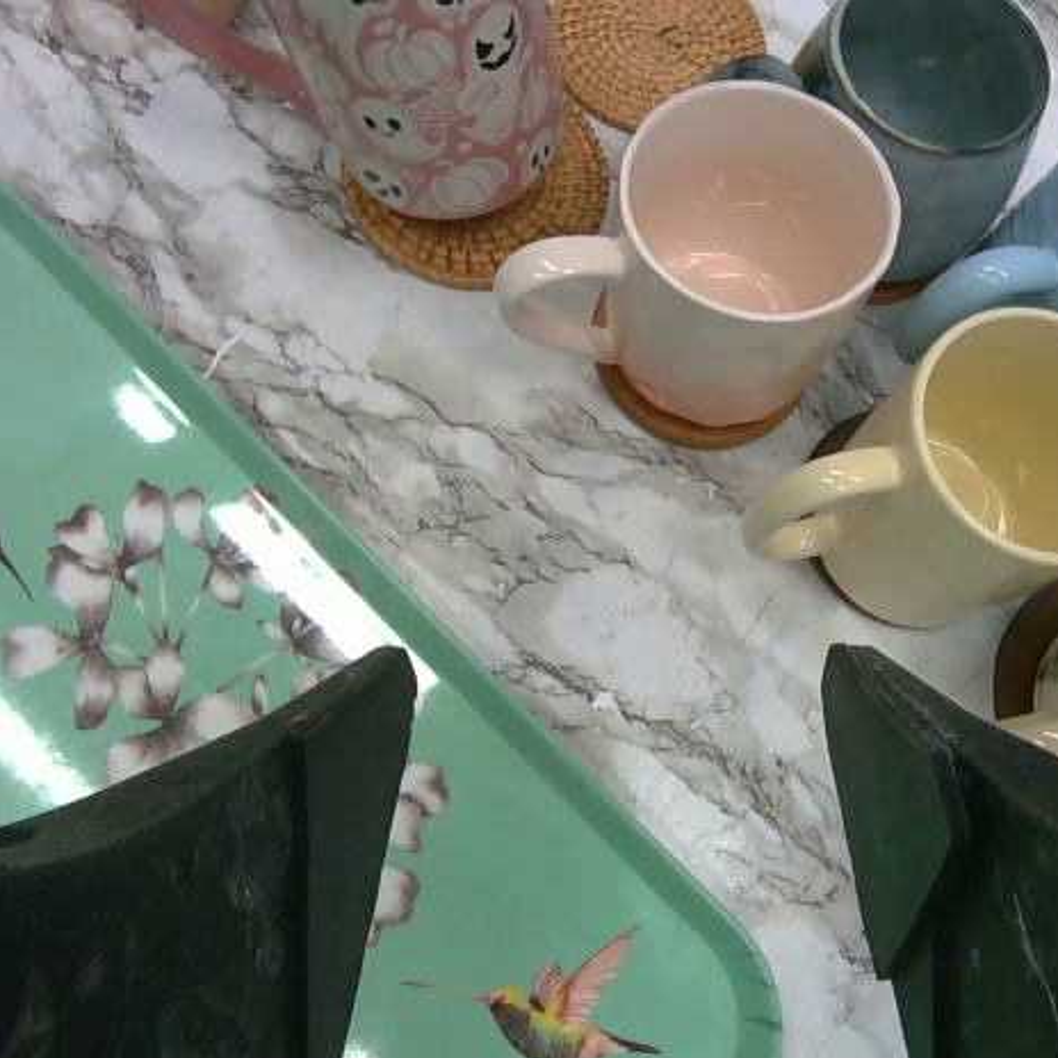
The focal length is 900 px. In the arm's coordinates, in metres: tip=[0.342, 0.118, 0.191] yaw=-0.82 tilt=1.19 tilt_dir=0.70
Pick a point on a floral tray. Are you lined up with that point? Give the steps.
Floral tray: pixel (140, 582)
Where the gripper would land if lowered vertically: (564, 749)
Error right in the picture ≈ -0.146 m
Error up in the picture ≈ 0.055 m
Picture right, in the arm's axes = (cos(yaw), sin(yaw)) = (cos(-0.82), sin(-0.82)) = (0.682, -0.731)
Picture up, in the arm's axes = (-sin(yaw), cos(yaw)) = (0.731, 0.682)
Move = error right · picture right + error up · picture up = -0.146 · (0.682, -0.731) + 0.055 · (0.731, 0.682) = (-0.059, 0.144) m
Target = tip + move = (0.342, 0.118) + (-0.059, 0.144) = (0.283, 0.262) m
Length of the move = √((-0.059)² + 0.144²) = 0.156 m
Lined up (within 0.02 m)? 0.156 ≥ 0.02, so no
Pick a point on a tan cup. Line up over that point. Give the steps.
Tan cup: pixel (1011, 466)
Where the gripper would land if lowered vertically: (564, 749)
Error right in the picture ≈ 0.159 m
Error up in the picture ≈ 0.100 m
Picture right, in the arm's axes = (cos(yaw), sin(yaw)) = (cos(-0.82), sin(-0.82)) = (0.682, -0.731)
Picture up, in the arm's axes = (-sin(yaw), cos(yaw)) = (0.731, 0.682)
Move = error right · picture right + error up · picture up = 0.159 · (0.682, -0.731) + 0.100 · (0.731, 0.682) = (0.182, -0.048) m
Target = tip + move = (0.342, 0.118) + (0.182, -0.048) = (0.524, 0.070) m
Length of the move = √(0.182² + (-0.048)²) = 0.188 m
Lined up before moving (within 0.02 m)? 0.188 ≥ 0.02, so no
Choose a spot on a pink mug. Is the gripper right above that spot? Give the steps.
Pink mug: pixel (434, 92)
Where the gripper would land if lowered vertically: (564, 749)
Error right in the picture ≈ -0.051 m
Error up in the picture ≈ 0.195 m
Picture right, in the arm's axes = (cos(yaw), sin(yaw)) = (cos(-0.82), sin(-0.82)) = (0.682, -0.731)
Picture up, in the arm's axes = (-sin(yaw), cos(yaw)) = (0.731, 0.682)
Move = error right · picture right + error up · picture up = -0.051 · (0.682, -0.731) + 0.195 · (0.731, 0.682) = (0.108, 0.170) m
Target = tip + move = (0.342, 0.118) + (0.108, 0.170) = (0.450, 0.288) m
Length of the move = √(0.108² + 0.170²) = 0.201 m
Lined up (within 0.02 m)? 0.201 ≥ 0.02, so no
